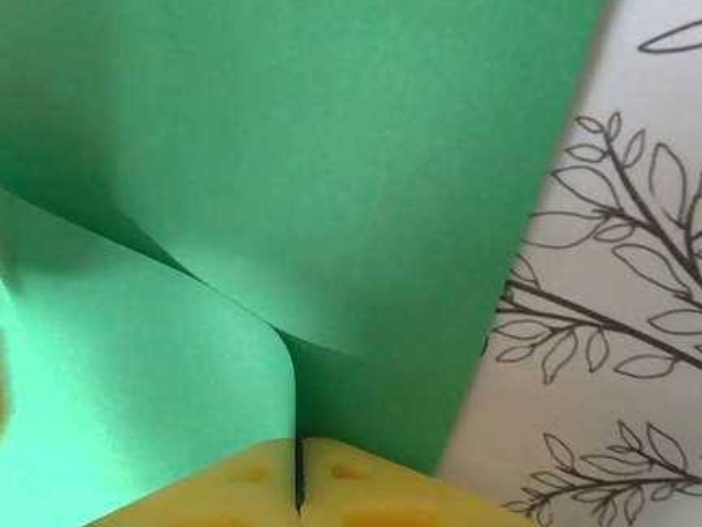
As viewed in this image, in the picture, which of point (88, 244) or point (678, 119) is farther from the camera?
point (88, 244)

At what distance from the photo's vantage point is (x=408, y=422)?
0.283 feet

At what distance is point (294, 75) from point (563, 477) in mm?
59

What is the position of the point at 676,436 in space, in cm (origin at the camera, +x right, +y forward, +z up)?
(3.6, 7.4, -1.9)

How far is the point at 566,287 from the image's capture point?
0.239 ft

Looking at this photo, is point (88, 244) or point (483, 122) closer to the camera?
point (483, 122)

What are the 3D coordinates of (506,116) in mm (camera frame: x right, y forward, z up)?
(16, 69, 16)

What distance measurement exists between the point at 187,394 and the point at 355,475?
0.103ft

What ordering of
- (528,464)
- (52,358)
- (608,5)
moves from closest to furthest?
(608,5)
(528,464)
(52,358)

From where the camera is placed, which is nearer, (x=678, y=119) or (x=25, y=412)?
(x=678, y=119)

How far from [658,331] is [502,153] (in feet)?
0.08

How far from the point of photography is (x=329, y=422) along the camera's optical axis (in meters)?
0.09

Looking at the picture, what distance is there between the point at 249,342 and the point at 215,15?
45mm

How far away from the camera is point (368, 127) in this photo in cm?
7.5

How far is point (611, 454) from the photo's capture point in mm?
78

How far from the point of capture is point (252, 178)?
0.08 meters

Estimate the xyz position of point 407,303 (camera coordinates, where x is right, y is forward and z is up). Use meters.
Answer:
(0.007, 0.081, -0.005)

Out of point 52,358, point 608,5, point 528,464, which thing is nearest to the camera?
point 608,5

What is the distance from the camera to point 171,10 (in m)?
0.08

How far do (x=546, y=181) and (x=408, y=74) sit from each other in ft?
0.06

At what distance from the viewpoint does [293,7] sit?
0.07m

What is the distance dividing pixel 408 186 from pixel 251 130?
22 mm

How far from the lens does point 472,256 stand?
0.07 metres
